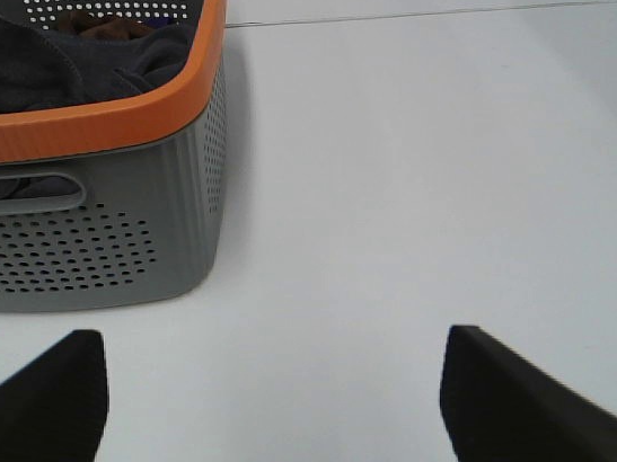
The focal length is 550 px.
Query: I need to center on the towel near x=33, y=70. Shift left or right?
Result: Left
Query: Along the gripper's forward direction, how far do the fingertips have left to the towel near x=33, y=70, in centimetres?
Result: 35.3 centimetres
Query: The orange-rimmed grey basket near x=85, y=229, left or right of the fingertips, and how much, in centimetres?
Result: Left: 11.3 centimetres
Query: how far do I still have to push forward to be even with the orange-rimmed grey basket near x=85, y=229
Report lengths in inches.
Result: 8.8 inches
